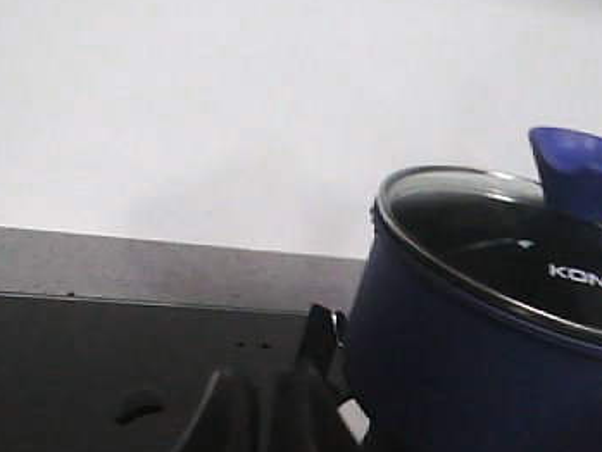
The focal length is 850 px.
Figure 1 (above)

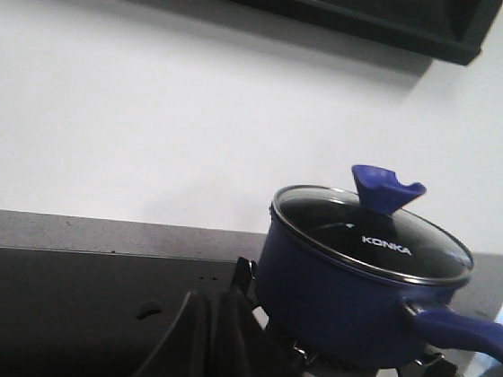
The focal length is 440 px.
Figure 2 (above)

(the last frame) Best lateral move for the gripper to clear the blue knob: left.
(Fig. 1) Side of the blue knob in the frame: right.
